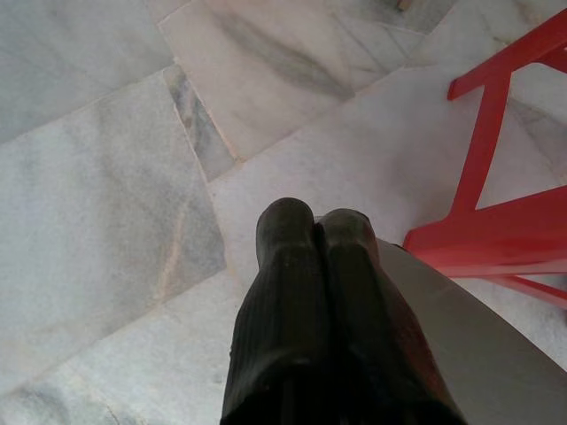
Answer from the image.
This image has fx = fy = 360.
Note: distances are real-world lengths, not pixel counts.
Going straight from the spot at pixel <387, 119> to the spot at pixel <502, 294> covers 32.4 centimeters.
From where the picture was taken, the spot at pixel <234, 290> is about 52.5 centimeters away.
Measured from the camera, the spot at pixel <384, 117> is 57.8 centimeters away.
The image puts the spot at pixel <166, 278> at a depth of 52.3 centimeters.
